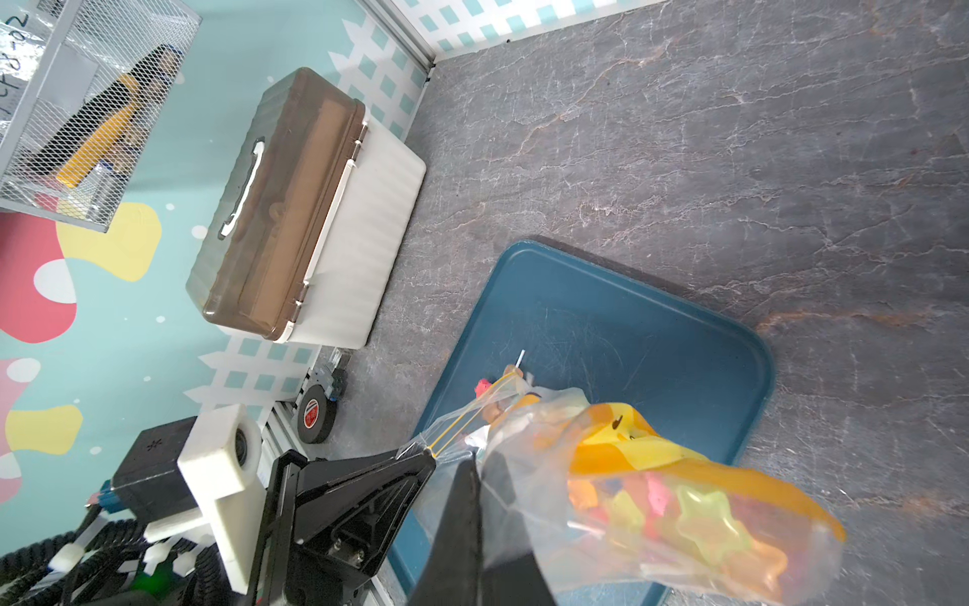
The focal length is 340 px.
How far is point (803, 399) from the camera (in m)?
0.231
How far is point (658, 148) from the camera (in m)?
0.342
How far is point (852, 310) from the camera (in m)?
0.228
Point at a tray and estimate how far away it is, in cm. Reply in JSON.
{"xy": [607, 335], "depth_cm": 31.7}
